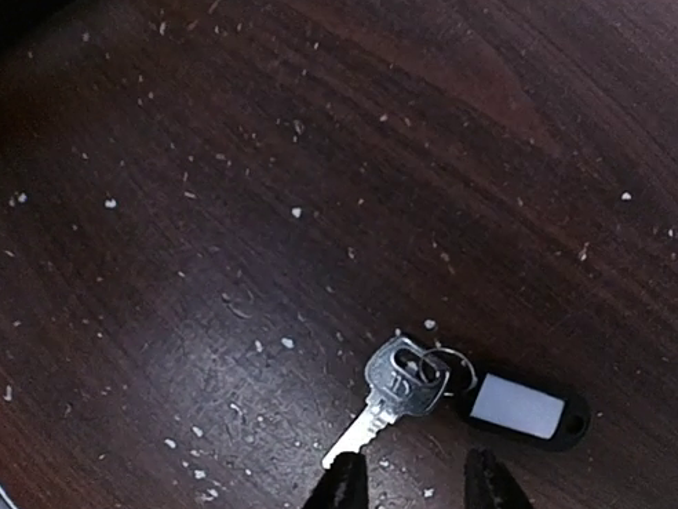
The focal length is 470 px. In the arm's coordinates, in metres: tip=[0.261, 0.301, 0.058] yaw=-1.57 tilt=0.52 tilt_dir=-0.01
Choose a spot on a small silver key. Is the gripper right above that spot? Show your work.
Small silver key: pixel (407, 381)
Where the gripper would land: (414, 411)
Gap right in the picture ≈ -0.002 m
Gap up in the picture ≈ 0.010 m
Picture right, in the arm's axes = (cos(yaw), sin(yaw)) = (cos(-1.57), sin(-1.57)) = (0.001, -1.000)
Picture up, in the arm's axes = (-sin(yaw), cos(yaw)) = (1.000, 0.001)
Move = gap right * picture right + gap up * picture up = -0.002 * (0.001, -1.000) + 0.010 * (1.000, 0.001) = (0.010, 0.002) m
Target = tip + move = (0.261, 0.301) + (0.010, 0.002) = (0.271, 0.303) m
Distance to move = sqrt(0.010^2 + 0.002^2) = 0.010 m
Lined up (within 0.02 m)? 0.010 < 0.02, so yes
